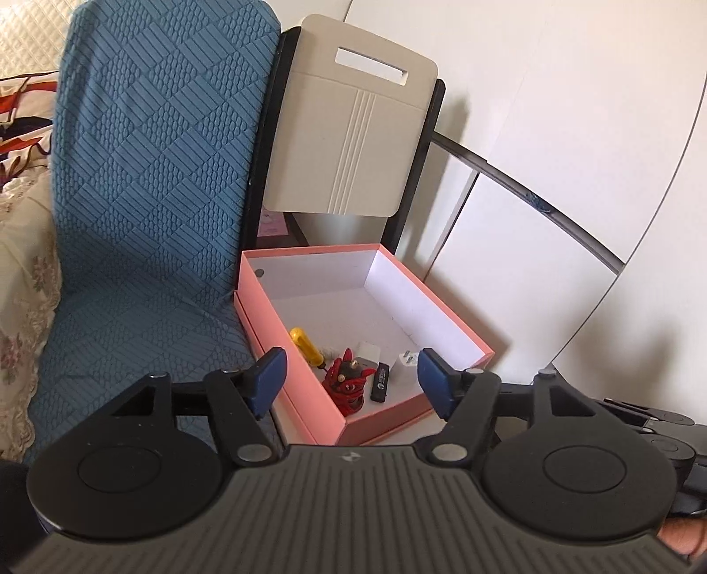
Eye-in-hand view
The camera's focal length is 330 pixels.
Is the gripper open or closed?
The gripper is open.
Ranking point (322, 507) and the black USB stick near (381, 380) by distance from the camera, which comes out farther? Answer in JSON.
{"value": "black USB stick near (381, 380)"}
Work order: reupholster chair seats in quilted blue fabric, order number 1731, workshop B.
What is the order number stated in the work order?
1731
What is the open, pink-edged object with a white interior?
A box
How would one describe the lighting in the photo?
Bright, with soft shadows
